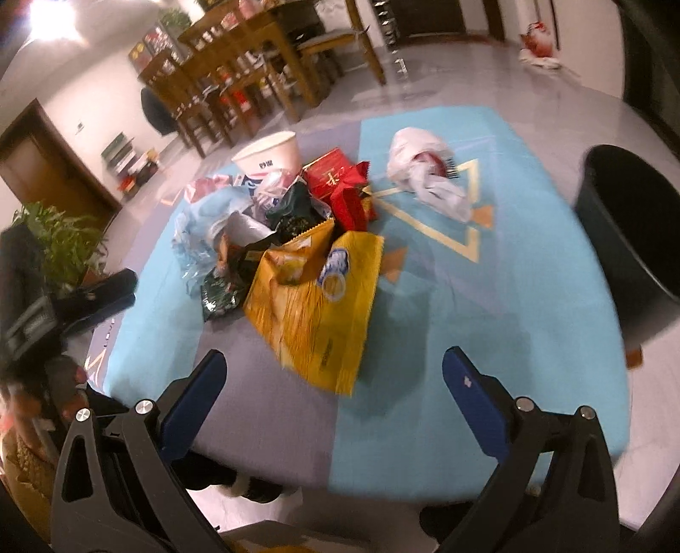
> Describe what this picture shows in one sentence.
A gripper faces a cloth-covered table with a pile of crumpled wrappers, plastic bags and a white cup on it, in a room with more furniture behind.
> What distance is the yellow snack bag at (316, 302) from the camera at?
The camera is 15.1 cm from the yellow snack bag at (316, 302).
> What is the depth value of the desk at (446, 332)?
15.9 cm or so.
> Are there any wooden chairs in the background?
Yes, there are wooden chairs in the background.
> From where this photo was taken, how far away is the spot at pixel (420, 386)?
That's 14.6 cm.
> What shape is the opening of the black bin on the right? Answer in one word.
Round
